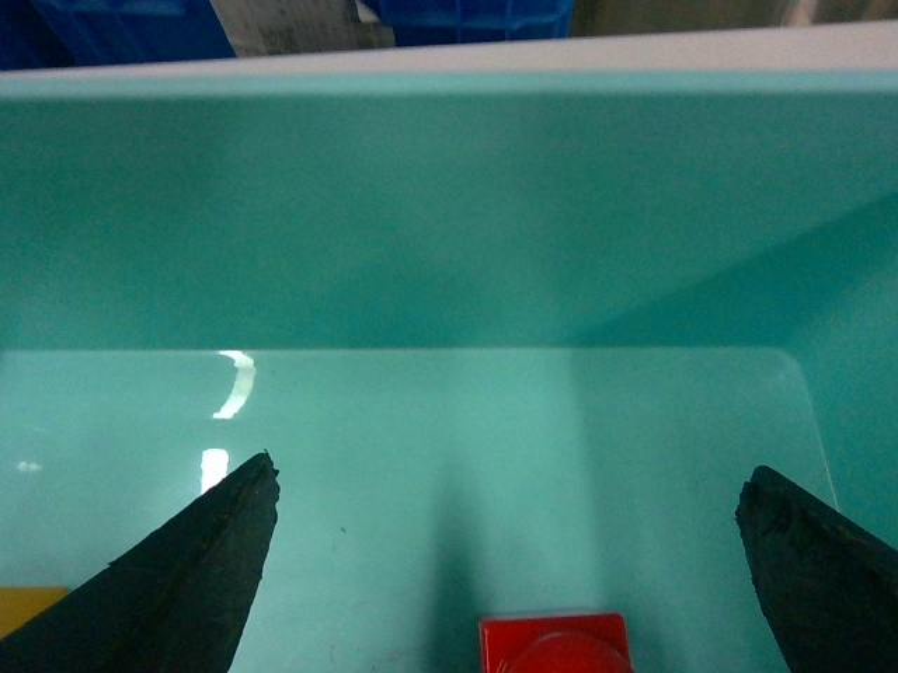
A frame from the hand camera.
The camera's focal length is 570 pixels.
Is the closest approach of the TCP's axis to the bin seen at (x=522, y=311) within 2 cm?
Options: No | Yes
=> Yes
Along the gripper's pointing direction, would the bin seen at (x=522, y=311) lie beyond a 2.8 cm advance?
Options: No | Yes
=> Yes
